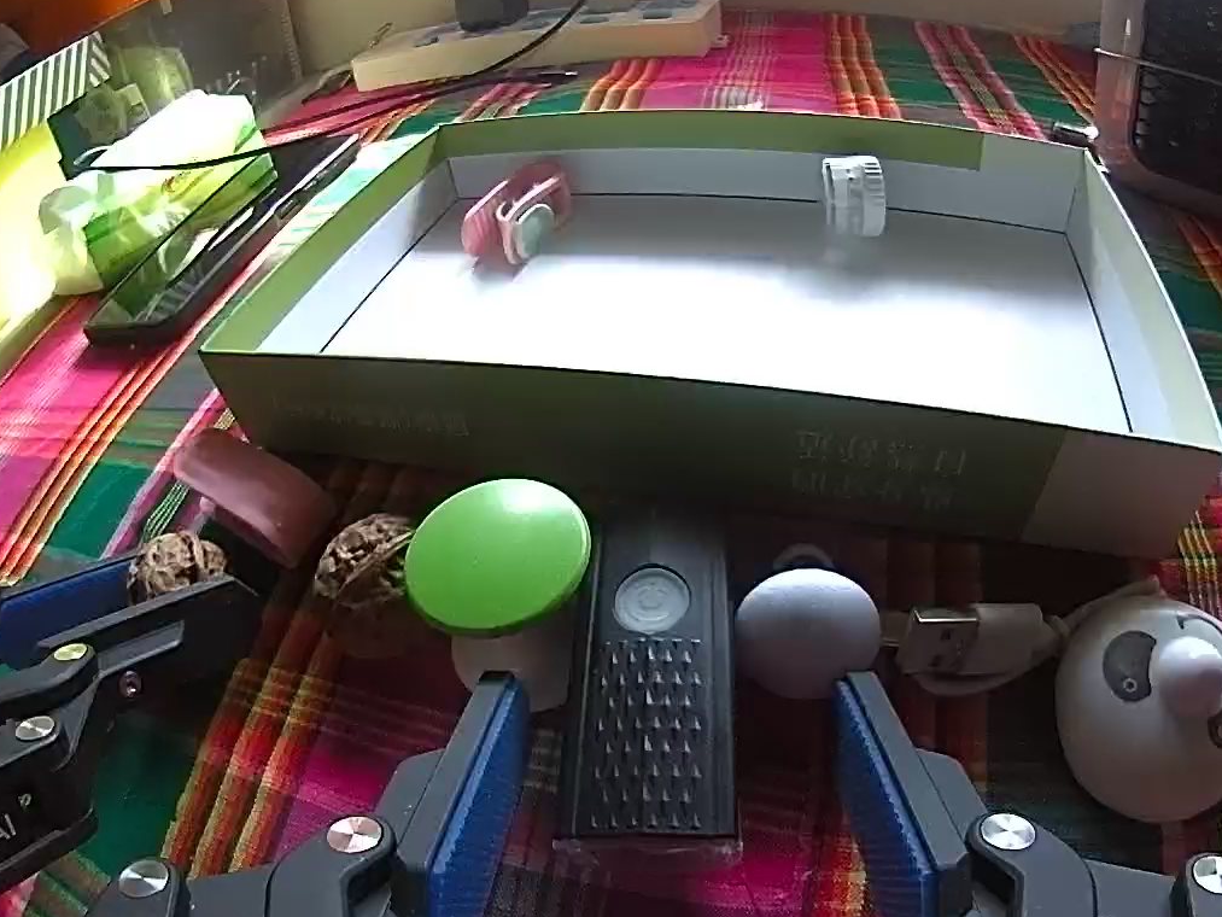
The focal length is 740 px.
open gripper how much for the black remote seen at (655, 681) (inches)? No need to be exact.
1 inch
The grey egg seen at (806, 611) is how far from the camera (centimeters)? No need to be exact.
12 centimeters
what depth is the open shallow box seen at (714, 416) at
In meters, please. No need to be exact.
0.14 meters
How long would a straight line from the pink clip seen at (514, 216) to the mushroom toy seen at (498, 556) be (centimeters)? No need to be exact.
15 centimeters
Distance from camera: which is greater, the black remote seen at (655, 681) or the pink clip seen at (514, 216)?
the pink clip
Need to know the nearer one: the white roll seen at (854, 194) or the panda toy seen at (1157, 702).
the panda toy
